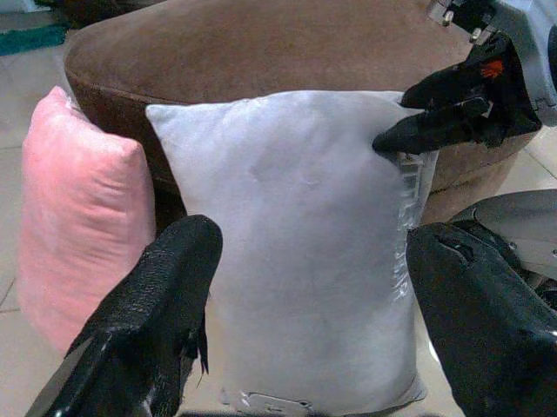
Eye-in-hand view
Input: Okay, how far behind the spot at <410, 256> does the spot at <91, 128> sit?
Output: About 12.4 in.
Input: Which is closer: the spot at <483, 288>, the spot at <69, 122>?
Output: The spot at <483, 288>.
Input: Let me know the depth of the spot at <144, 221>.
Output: About 16.9 in.
